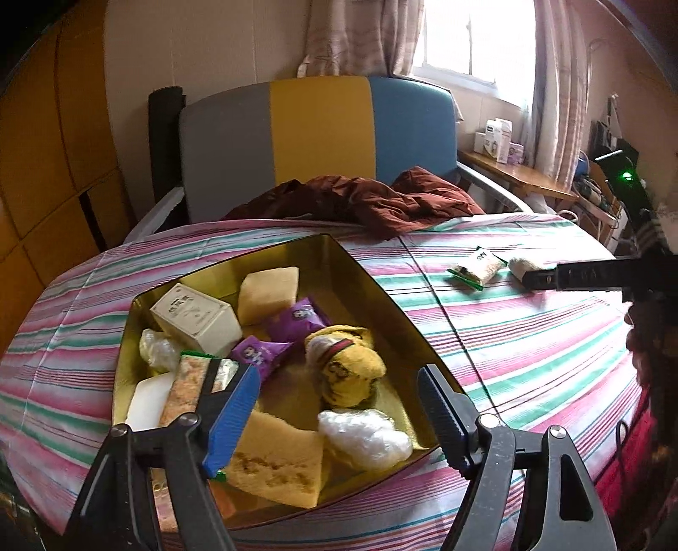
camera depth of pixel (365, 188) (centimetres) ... 41.5
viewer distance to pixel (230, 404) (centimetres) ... 8.5
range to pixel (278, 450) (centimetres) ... 14.9
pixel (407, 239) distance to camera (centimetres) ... 42.6
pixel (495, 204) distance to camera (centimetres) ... 131.9
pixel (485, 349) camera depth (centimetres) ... 25.4
